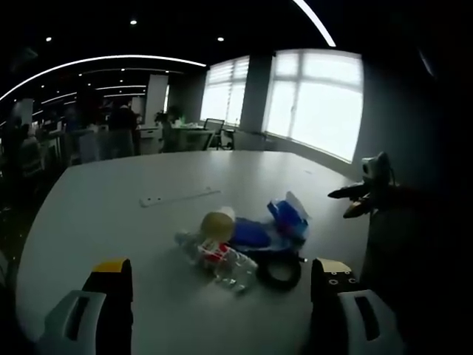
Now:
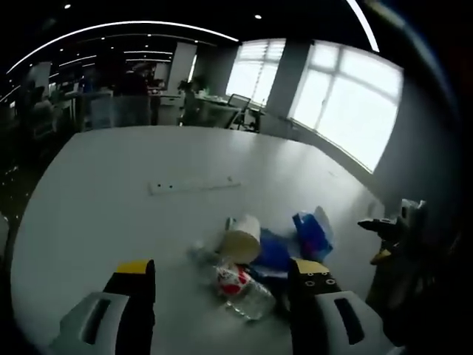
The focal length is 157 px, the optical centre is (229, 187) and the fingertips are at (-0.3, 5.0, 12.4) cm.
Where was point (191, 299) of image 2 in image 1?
[181, 277]
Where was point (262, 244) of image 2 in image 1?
[241, 228]
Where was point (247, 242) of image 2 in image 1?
[223, 220]
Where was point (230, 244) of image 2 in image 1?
[210, 225]
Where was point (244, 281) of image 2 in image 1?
[225, 250]
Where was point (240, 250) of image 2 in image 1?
[219, 232]
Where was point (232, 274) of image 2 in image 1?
[213, 246]
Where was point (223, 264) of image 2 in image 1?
[205, 241]
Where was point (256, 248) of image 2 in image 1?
[232, 224]
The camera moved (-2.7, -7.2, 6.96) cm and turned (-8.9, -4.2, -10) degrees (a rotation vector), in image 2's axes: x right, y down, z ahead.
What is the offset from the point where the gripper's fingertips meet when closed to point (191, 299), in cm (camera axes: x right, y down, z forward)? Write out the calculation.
Match in image 1: (181, 277)
Lens distortion: too large to triangulate
Depth ≈ 20.9 cm
Right of the camera ≈ -6.6 cm
Down from the camera ≈ 18.9 cm
From the fingertips = (right, down, depth) − fingertips = (-6.6, 18.9, 20.9) − (-0.3, 5.0, 12.4) = (-6.3, 13.9, 8.5) cm
Between the fingers? no
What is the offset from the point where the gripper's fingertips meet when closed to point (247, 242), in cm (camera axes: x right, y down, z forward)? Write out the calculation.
Match in image 1: (223, 220)
Lens distortion: small
Without the rotation = (223, 220) rotated by (8.9, 4.2, 10) degrees = (231, 195)
Disparity in y = 195 − 242 = -47 px
Pixels from centre = 195 − 187 = 8 px
Depth = (focal length × move down − pixels from centre × move ahead) ÷ disparity = (157 × (-7.2) − 8 × 6.96) ÷ (-47) = (-1130.4 − 55.68) ÷ (-47) = -1186.08 ÷ (-47) = 25.2 cm
Right of the camera ≈ 2.9 cm
Down from the camera ≈ 9.3 cm
From the fingertips = (right, down, depth) − fingertips = (2.9, 9.3, 25.2) − (-0.3, 5.0, 12.4) = (3.2, 4.3, 12.8) cm
Between the fingers? no
